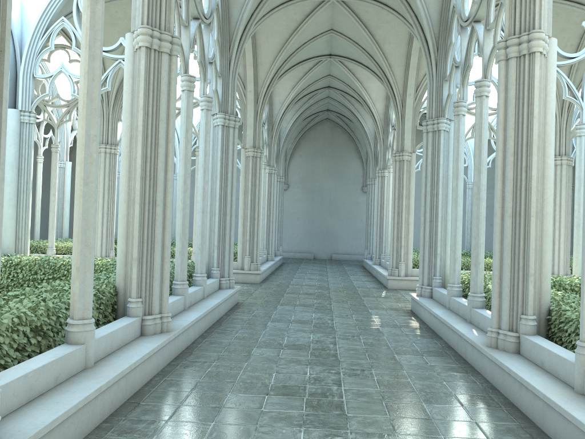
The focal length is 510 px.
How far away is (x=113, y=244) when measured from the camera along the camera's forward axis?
624 inches

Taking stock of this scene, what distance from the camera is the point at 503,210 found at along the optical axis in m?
6.08

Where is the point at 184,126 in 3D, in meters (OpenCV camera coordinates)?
(-1.70, -1.47, 7.98)

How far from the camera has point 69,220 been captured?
94.8 feet

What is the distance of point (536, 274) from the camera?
5838mm

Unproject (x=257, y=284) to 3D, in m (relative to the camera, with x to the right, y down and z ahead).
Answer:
(-1.02, 1.91, 14.77)

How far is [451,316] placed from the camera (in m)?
8.18

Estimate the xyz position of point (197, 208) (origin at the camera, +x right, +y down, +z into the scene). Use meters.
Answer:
(-1.74, -0.19, 9.31)

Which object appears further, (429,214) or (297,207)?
(297,207)

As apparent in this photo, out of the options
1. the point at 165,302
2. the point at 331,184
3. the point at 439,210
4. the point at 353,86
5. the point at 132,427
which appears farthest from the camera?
the point at 331,184

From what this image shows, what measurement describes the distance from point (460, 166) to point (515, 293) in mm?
3602

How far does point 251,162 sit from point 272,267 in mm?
5149

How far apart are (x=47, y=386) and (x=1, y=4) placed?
2780 millimetres

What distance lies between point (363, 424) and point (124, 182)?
13.0 ft

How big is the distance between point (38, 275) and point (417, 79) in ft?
36.9

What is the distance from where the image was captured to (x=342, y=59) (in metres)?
17.4

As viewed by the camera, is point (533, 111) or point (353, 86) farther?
point (353, 86)

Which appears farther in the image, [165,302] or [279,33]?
[279,33]

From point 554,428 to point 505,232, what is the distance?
2400 millimetres

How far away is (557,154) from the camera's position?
15.0 m

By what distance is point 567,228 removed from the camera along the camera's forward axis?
49.0 feet

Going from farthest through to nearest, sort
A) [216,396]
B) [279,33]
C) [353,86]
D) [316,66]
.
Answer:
[353,86] > [316,66] > [279,33] > [216,396]

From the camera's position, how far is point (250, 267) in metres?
15.3
